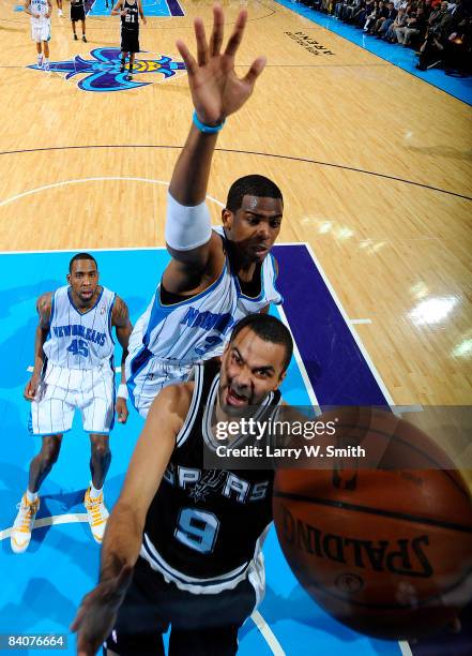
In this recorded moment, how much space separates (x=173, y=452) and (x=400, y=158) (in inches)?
328

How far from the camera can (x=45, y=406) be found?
124 inches

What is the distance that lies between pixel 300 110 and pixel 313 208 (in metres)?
4.54

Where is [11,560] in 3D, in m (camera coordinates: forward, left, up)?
(3.01, 1.29, -1.33)

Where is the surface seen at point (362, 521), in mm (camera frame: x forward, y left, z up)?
(1714, -411, -629)

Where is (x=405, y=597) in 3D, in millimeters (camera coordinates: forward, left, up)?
(1628, -523, -832)

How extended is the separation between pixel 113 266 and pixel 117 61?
10.0 m

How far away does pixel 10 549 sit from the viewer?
306cm

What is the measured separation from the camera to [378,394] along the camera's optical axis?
4.33m

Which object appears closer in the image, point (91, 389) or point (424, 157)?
point (91, 389)

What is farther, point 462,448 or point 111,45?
point 111,45

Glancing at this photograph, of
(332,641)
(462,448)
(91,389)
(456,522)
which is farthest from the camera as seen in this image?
(462,448)

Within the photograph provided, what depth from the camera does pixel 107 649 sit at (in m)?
2.13

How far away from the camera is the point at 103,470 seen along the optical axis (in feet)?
10.3

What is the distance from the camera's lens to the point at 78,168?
25.9 ft

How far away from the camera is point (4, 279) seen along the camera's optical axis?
5340 mm

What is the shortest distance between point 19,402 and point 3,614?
1.62m

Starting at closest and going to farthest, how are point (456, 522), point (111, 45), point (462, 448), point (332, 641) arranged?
point (456, 522), point (332, 641), point (462, 448), point (111, 45)

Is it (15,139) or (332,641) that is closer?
(332,641)

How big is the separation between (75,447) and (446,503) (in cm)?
271

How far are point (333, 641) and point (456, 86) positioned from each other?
13.5m

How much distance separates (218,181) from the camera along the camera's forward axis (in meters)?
7.58

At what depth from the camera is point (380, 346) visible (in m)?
4.90
